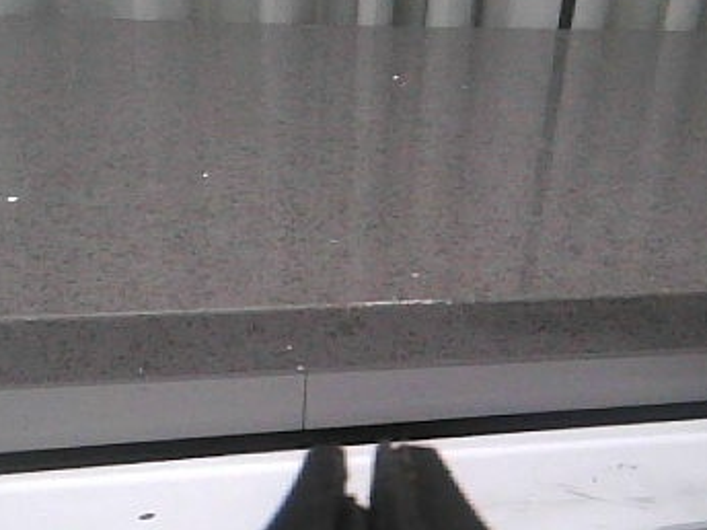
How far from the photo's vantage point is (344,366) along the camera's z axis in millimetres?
562

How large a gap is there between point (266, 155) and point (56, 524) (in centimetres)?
32.3

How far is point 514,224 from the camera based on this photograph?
2.134ft

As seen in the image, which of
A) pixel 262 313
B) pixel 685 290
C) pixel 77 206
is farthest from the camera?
pixel 77 206

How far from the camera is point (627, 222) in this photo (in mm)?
663

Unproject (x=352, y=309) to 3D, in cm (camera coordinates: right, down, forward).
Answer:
(-0.1, 2.4, 54.5)

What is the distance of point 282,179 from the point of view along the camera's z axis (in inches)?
27.69

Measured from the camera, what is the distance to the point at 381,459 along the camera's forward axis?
0.125 metres

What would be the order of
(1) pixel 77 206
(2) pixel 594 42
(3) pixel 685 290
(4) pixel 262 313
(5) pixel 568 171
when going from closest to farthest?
(4) pixel 262 313, (3) pixel 685 290, (1) pixel 77 206, (5) pixel 568 171, (2) pixel 594 42

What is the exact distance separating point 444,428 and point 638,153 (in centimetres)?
31.5

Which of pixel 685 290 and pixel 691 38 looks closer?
pixel 685 290

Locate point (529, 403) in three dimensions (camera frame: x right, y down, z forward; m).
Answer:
(0.107, 0.084, 0.606)

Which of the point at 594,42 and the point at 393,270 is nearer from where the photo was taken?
the point at 393,270

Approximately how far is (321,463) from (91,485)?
1.491 ft

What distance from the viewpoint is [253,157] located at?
0.738m

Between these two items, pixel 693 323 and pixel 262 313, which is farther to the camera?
pixel 693 323

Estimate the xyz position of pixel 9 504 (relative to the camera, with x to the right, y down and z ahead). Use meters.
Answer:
(-0.179, 0.125, 0.530)

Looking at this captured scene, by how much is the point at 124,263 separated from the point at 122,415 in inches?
3.36

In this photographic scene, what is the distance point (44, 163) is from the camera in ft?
2.312

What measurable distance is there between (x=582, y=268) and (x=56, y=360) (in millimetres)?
304

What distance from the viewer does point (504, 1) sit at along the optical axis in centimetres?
117.9

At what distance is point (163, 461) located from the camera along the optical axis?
0.569 meters

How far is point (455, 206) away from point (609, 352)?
0.486ft
